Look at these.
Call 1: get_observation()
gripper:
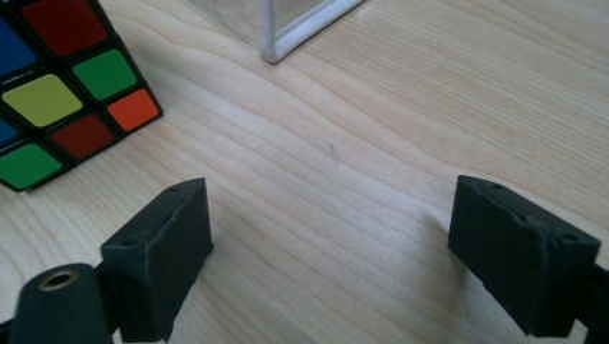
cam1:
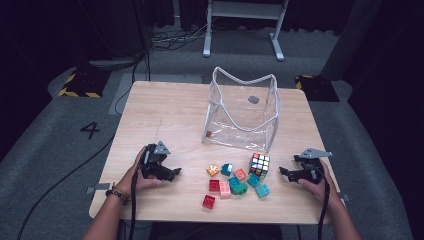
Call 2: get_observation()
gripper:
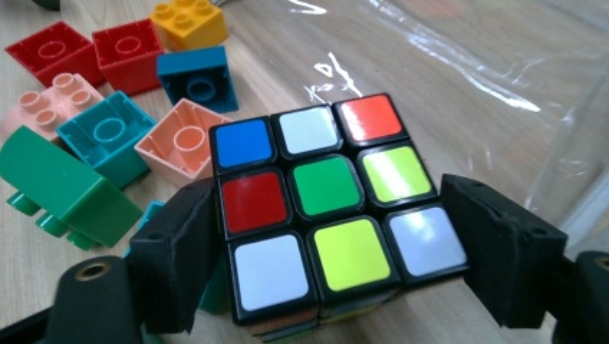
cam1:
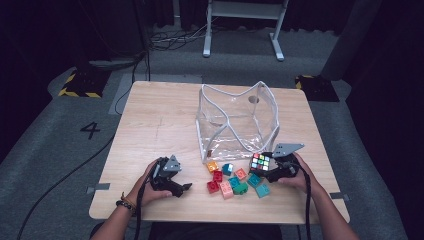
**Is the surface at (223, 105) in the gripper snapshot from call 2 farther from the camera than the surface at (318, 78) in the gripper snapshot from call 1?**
Yes.

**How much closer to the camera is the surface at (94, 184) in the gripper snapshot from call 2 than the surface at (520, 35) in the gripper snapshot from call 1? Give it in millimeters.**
42

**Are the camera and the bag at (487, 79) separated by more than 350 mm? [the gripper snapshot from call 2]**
No.

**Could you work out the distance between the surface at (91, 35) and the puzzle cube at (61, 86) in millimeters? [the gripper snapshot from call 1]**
18

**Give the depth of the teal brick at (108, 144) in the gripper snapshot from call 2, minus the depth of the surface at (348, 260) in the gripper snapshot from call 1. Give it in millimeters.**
34

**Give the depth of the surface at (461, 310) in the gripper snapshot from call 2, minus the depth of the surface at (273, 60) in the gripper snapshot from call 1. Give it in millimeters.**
-23

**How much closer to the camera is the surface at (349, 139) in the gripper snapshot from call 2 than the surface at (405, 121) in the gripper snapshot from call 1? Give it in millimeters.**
40

